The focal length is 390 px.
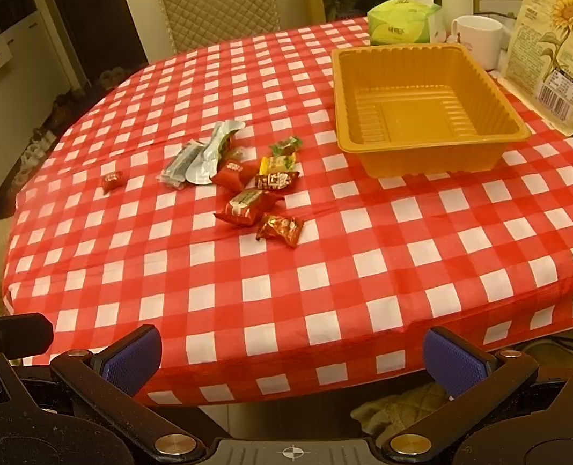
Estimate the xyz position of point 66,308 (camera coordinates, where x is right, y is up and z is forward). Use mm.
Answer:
(-254, -87, 407)

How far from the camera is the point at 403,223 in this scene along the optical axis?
1.318 feet

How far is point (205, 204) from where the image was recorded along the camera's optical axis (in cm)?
48.4

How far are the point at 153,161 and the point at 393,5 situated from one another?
536mm

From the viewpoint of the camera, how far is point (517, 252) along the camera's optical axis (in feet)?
1.15

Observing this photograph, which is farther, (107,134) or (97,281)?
(107,134)

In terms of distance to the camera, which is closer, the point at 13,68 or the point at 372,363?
the point at 372,363

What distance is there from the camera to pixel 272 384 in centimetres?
35.7

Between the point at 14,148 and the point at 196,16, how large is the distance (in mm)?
1752

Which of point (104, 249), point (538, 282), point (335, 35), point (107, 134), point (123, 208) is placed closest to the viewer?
point (538, 282)

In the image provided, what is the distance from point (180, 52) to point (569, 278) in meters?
1.47

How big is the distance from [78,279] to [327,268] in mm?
294

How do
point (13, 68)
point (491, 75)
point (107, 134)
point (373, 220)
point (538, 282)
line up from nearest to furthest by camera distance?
point (538, 282) → point (373, 220) → point (491, 75) → point (107, 134) → point (13, 68)

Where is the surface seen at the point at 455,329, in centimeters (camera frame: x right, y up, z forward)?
(15.3, -8.8, 33.5)

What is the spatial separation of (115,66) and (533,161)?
350.0 cm

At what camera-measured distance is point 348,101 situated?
0.49m

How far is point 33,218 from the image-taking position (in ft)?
1.79

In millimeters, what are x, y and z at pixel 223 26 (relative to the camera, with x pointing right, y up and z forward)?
(-242, 783, 1370)

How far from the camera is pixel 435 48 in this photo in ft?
1.81

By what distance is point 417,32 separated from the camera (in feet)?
2.14

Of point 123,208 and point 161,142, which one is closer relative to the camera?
point 123,208

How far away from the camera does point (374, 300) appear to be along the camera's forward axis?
0.35m

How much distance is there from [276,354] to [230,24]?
1.38 metres
